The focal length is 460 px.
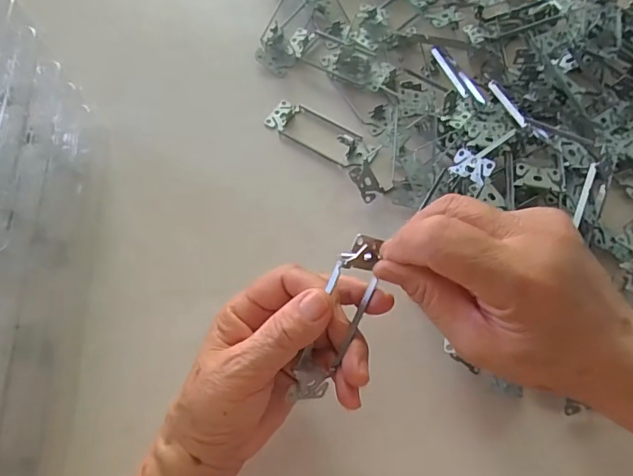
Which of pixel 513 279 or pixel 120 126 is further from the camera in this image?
pixel 120 126

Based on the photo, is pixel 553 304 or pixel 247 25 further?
pixel 247 25

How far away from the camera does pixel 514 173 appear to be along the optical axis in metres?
0.366

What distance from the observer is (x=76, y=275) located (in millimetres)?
359

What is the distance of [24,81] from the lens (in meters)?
0.325

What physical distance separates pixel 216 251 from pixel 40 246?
12.9 cm

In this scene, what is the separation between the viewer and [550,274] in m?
0.197

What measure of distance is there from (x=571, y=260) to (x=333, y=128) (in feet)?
0.875

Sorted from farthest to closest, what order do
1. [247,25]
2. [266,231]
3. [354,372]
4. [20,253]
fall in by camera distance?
[247,25]
[266,231]
[20,253]
[354,372]

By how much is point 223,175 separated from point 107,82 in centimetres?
14.7

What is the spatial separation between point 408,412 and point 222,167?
0.262m

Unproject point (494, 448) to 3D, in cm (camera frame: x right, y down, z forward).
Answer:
(12.4, 14.7, 32.1)

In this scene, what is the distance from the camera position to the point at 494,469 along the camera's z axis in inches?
12.42

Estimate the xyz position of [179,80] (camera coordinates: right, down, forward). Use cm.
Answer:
(-13.5, -15.4, 45.1)

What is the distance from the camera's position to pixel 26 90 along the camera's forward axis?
1.076 ft

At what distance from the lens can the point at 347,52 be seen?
43.9 cm

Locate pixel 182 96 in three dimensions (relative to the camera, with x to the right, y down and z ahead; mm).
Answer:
(-130, -137, 446)

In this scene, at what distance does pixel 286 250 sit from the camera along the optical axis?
38.8cm

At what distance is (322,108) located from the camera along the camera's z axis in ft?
1.438

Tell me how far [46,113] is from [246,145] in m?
0.161

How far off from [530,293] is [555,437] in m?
0.181

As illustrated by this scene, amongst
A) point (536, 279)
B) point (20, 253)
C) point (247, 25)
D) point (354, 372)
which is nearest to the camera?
point (536, 279)

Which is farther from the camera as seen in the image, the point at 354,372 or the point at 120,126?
the point at 120,126
